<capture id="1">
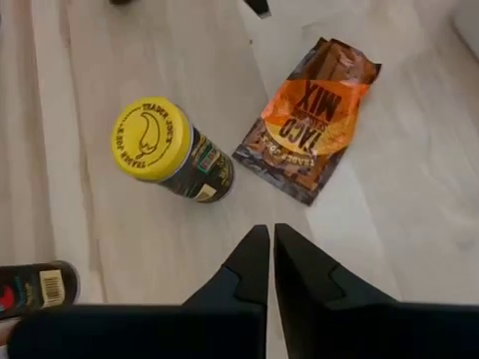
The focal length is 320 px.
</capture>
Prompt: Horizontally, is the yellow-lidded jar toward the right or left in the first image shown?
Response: left

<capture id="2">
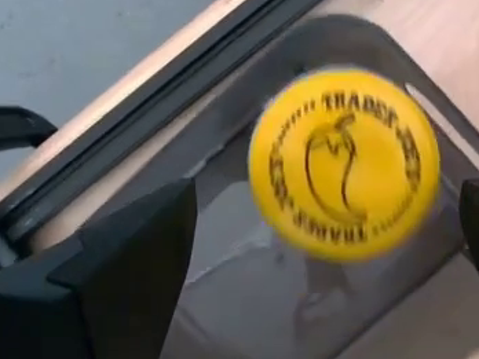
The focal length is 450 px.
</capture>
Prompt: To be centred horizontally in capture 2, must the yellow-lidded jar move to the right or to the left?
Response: left

